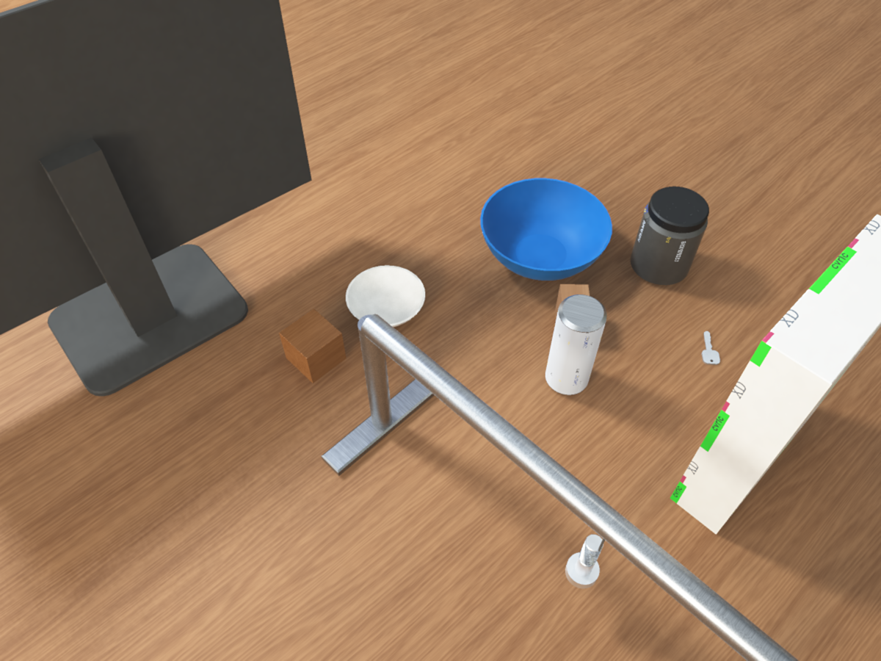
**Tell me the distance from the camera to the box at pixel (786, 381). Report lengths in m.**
It's roughly 0.586 metres from the lens.

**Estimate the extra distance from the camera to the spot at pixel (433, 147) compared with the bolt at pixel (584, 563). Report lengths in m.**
Looks like 0.517 metres.

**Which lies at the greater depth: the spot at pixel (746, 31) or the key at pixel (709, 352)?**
The spot at pixel (746, 31) is deeper.

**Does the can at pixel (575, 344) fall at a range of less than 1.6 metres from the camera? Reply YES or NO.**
YES

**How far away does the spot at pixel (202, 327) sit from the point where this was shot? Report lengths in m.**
Around 0.946 metres.

